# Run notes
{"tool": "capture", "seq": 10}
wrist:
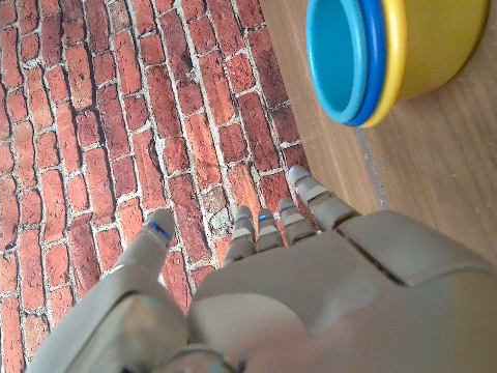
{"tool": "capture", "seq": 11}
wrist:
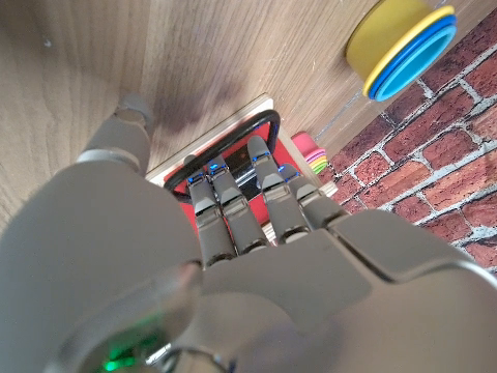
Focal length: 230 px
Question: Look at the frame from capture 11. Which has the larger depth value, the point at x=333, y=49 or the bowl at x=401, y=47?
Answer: the point at x=333, y=49

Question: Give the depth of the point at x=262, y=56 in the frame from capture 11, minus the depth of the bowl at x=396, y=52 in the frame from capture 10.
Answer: 8.2 centimetres

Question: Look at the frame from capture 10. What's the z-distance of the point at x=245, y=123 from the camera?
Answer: 55.8 centimetres

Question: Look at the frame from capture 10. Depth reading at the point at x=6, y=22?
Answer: 67.0 centimetres

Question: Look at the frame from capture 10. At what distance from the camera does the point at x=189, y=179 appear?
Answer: 54.5 centimetres

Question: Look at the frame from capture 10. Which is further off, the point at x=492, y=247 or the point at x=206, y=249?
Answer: the point at x=206, y=249

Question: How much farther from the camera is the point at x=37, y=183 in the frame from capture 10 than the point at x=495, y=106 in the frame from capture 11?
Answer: 10.8 centimetres

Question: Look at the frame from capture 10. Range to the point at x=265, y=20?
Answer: 56.6 centimetres

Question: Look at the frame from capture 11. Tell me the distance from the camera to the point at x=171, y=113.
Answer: 17.6 centimetres

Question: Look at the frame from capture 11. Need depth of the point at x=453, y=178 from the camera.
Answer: 54.9 centimetres

